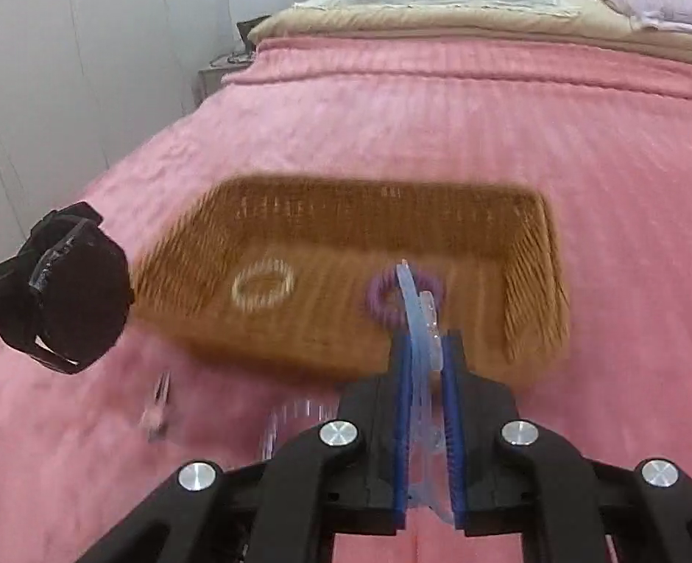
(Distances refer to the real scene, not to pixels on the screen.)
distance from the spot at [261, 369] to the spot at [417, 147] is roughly 37.4cm
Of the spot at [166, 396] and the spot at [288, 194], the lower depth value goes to the spot at [166, 396].
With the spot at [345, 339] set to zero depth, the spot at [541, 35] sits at 59.6cm.
